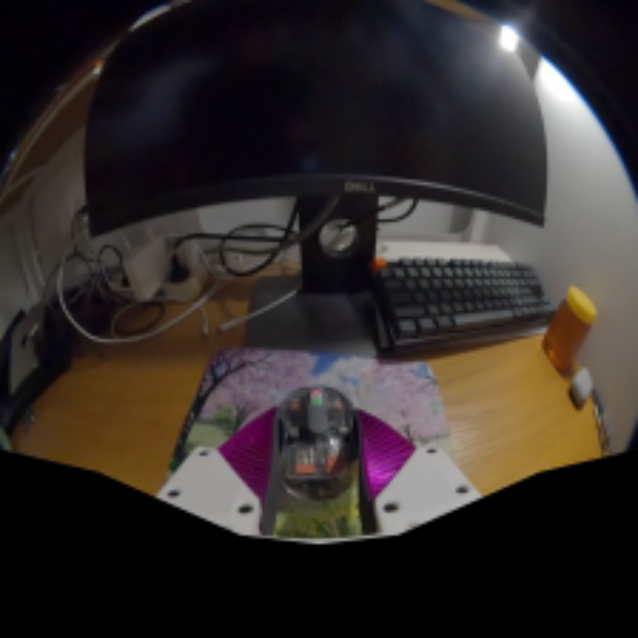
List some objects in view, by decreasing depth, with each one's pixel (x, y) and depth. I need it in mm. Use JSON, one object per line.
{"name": "white power adapter", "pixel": [146, 269], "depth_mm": 320}
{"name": "black keyboard", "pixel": [422, 303], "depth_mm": 281}
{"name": "cherry blossom mouse pad", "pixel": [237, 385], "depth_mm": 250}
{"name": "small white object", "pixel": [203, 485], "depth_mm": 68}
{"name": "small white object", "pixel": [428, 485], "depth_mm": 68}

